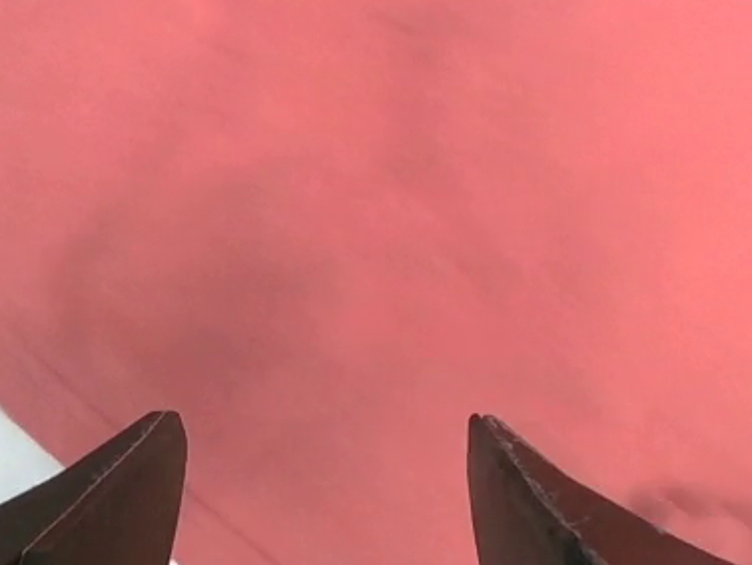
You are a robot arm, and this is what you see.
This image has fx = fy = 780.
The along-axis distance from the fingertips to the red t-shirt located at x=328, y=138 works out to 9 cm.
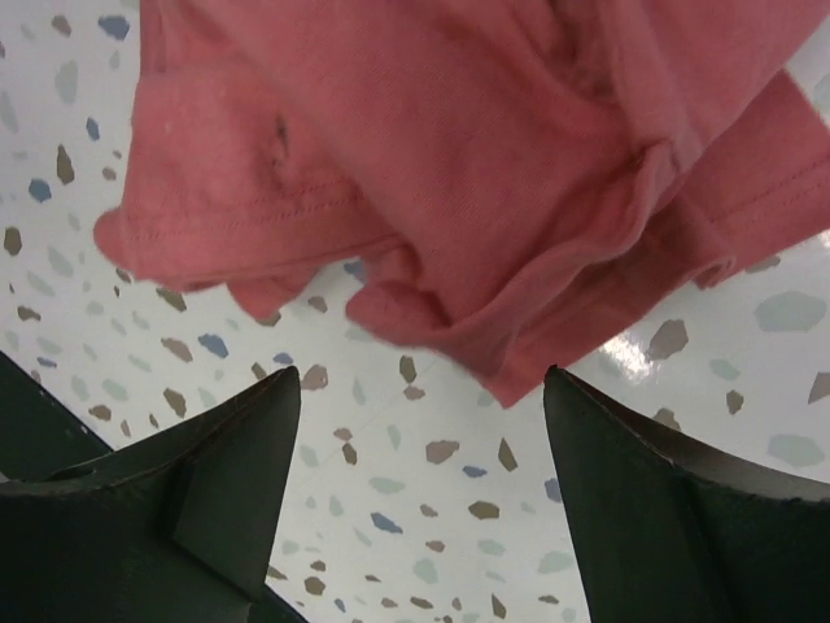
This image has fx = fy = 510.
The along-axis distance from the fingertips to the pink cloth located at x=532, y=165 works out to 2 cm.
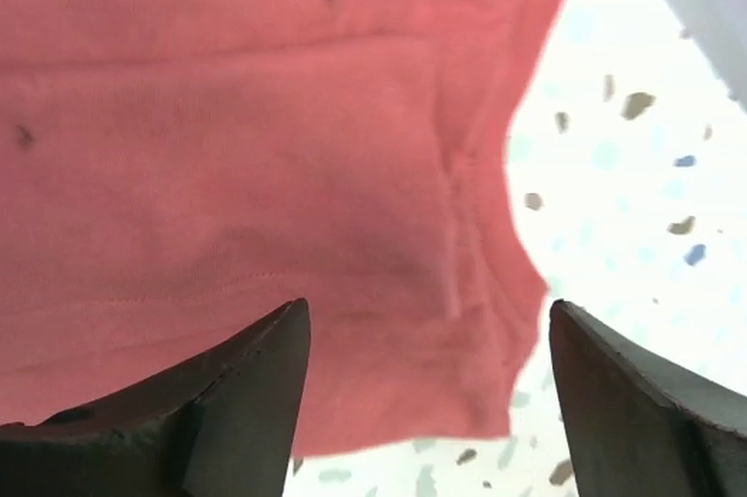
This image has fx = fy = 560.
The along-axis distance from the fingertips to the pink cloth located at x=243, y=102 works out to 6 cm.
